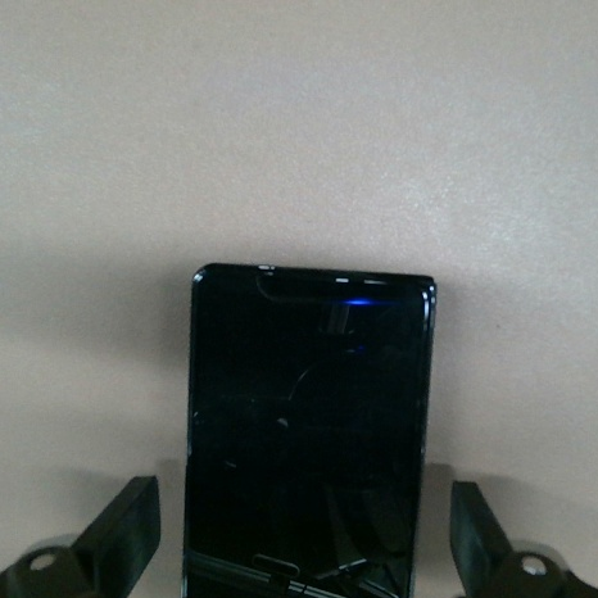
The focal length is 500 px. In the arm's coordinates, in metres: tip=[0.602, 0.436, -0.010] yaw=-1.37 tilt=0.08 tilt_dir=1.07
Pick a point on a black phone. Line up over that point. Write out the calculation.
Black phone: at (311, 358)
Going straight down, the gripper lands at: (309, 490)
Offset right in the image ≈ 0.004 m
Offset up in the image ≈ 0.048 m
Image right, in the arm's axes = (cos(yaw), sin(yaw)) = (cos(-1.37), sin(-1.37)) = (0.199, -0.980)
Image up, in the arm's axes = (-sin(yaw), cos(yaw)) = (0.980, 0.199)
Move = offset right * image right + offset up * image up = 0.004 * (0.199, -0.980) + 0.048 * (0.980, 0.199) = (0.048, 0.006) m
Target = tip + move = (0.602, 0.436) + (0.048, 0.006) = (0.650, 0.442) m
Distance to move = sqrt(0.048^2 + 0.006^2) = 0.048 m
Lined up before moving (within 0.02 m)? 0.048 >= 0.02, so no
